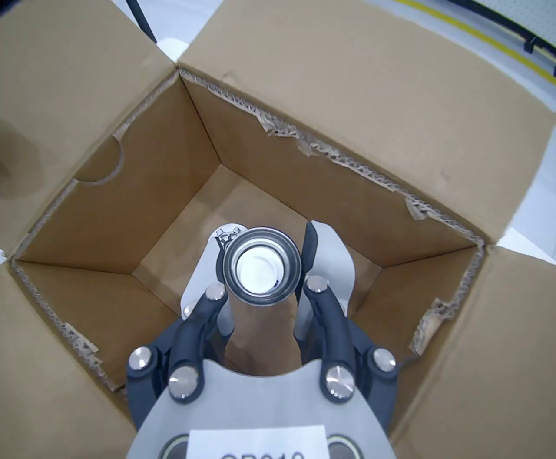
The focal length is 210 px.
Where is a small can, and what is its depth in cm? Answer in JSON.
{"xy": [261, 263], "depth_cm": 10.4}
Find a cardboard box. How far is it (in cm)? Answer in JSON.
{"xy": [344, 115], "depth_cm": 16.1}
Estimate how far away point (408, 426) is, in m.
0.110
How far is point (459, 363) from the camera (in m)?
0.114
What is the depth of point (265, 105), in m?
0.173
